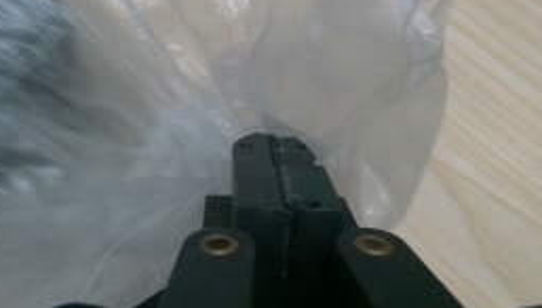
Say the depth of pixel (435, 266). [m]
0.140 m.

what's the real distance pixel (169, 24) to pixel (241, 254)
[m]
0.084 m.

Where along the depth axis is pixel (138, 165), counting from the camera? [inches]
4.4 in.

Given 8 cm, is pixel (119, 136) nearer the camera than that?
Nope.

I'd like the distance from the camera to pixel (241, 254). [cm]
6.9 cm.

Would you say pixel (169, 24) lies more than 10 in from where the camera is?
Nope.

